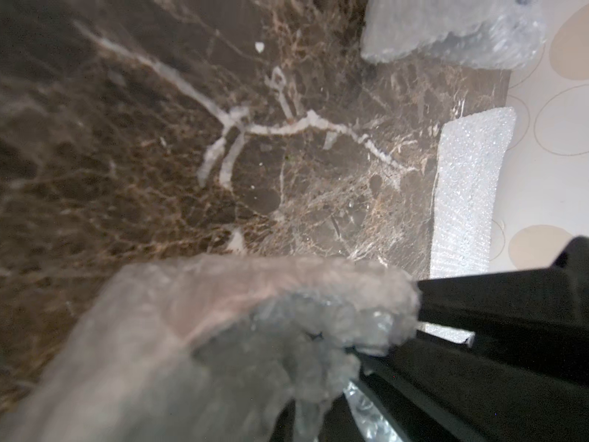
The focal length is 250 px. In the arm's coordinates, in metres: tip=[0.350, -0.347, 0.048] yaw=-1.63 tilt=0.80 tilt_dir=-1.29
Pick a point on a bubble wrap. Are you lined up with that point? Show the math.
Bubble wrap: at (489, 34)
Where the gripper would land if it went straight down: (250, 318)
Error right in the image ≈ 0.097 m
Error up in the image ≈ 0.125 m
Image right, in the arm's axes = (cos(yaw), sin(yaw)) = (cos(-1.63), sin(-1.63)) = (-0.059, -0.998)
Image up, in the arm's axes = (-sin(yaw), cos(yaw)) = (0.998, -0.059)
Move = error right × image right + error up × image up = 0.097 × (-0.059, -0.998) + 0.125 × (0.998, -0.059) = (0.119, -0.104) m
New position = tip + move = (0.350, -0.347) + (0.119, -0.104) = (0.469, -0.451) m
Distance to move = √(0.119² + (-0.104)²) = 0.158 m
Lined up (within 0.02 m)? 0.158 ≥ 0.02, so no
